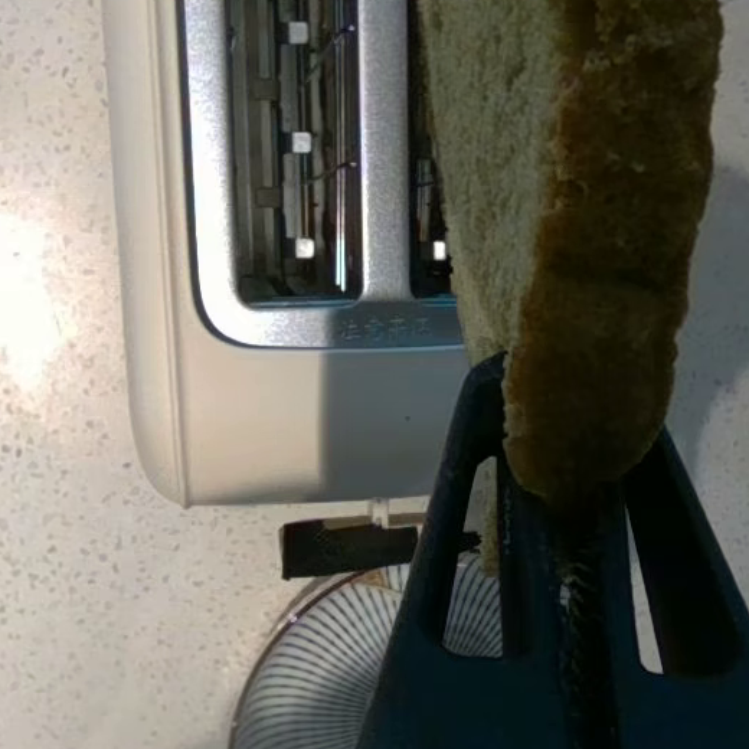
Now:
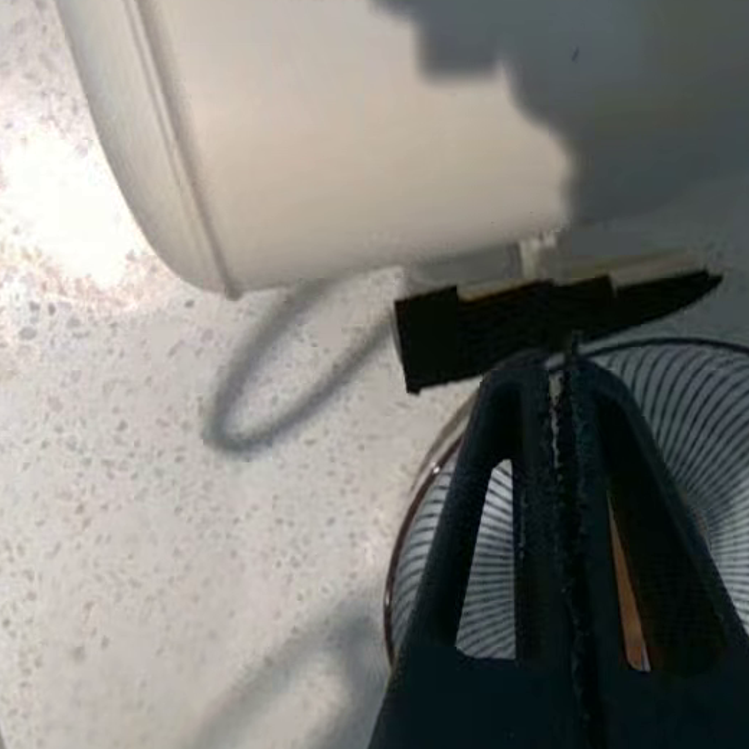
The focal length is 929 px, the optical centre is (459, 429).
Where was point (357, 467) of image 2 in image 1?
[231, 608]
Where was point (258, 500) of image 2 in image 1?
[147, 623]
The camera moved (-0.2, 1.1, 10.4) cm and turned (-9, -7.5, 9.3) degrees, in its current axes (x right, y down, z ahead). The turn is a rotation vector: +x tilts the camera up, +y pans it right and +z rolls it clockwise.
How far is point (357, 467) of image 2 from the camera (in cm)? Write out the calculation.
In image 1: (231, 608)
Lens distortion: small
With the camera's turn undone = (231, 608) rotated by (9, 7.5, -9.3) degrees = (378, 481)
Shift in x = 378 - 357 = 21 px
Pixels from centre = 378 - 459 = -81 px
Depth = (focal length * move right - pixels from centre * move ahead) / shift = (929 * (-0.2) - (-81) * 10.4) / 21 = (-185.8 - (-842.4)) / 21 = 656.6 / 21 = 31.3 cm
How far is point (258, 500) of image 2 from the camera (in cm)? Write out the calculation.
In image 1: (147, 623)
Lens distortion: small
With the camera's turn undone = (147, 623) rotated by (9, 7.5, -9.3) degrees = (304, 506)
Shift in x = 304 - 258 = 46 px
Pixels from centre = 304 - 459 = -155 px
Depth = (focal length * move right - pixels from centre * move ahead) / shift = (929 * (-0.2) - (-155) * 10.4) / 46 = (-185.8 - (-1612)) / 46 = 1426.2 / 46 = 31.0 cm
